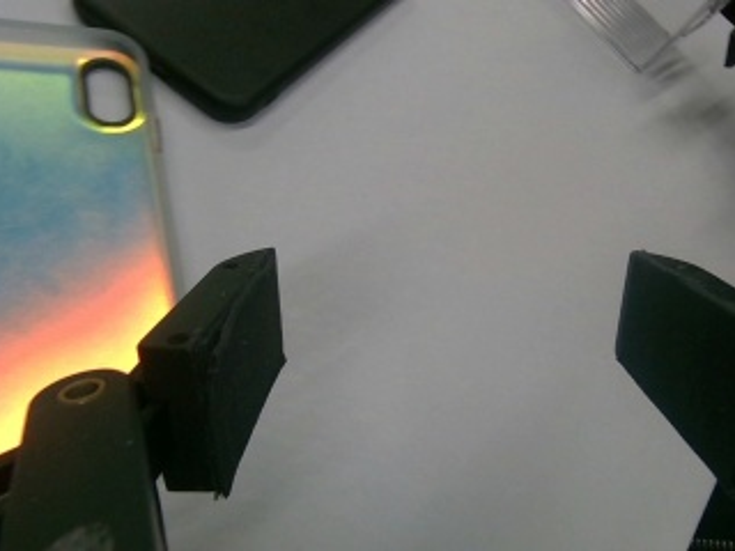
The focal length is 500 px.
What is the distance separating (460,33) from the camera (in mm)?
281

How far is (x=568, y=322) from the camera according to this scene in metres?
0.212

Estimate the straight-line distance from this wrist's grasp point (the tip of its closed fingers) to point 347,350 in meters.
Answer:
0.068

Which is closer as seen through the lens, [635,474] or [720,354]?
[720,354]

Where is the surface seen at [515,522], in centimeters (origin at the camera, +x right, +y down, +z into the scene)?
(5.0, 8.3, 16.3)

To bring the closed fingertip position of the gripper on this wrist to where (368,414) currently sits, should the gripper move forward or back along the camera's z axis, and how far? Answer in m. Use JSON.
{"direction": "forward", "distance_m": 0.052}

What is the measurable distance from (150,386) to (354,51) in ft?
0.692

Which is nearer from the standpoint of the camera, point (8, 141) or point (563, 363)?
point (8, 141)

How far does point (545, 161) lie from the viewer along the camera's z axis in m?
0.257

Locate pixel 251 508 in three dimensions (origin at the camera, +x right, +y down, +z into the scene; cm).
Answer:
(-3.1, 6.4, 13.8)

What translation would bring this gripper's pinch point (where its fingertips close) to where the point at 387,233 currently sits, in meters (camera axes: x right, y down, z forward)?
(-0.009, -0.019, 0.087)

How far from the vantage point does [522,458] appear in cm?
17.5

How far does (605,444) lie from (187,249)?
172mm

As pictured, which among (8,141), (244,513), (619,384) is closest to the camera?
(244,513)

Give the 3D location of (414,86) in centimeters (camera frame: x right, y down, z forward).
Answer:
(2.4, -9.4, 24.5)

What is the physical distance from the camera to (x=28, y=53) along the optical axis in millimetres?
177

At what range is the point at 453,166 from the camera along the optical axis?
0.752 feet

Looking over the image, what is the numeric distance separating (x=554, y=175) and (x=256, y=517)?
21.0 centimetres

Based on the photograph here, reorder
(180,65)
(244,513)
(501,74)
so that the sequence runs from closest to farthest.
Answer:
(244,513) < (180,65) < (501,74)

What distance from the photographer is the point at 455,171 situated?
229 millimetres

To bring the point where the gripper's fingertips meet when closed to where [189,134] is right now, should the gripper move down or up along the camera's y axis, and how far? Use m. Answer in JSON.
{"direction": "up", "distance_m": 0.054}

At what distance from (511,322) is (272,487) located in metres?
0.111

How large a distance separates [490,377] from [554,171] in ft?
0.423

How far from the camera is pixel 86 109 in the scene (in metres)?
0.174

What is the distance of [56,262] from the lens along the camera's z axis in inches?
5.88

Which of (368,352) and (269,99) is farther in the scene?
(269,99)

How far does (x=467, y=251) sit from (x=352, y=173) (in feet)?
0.190
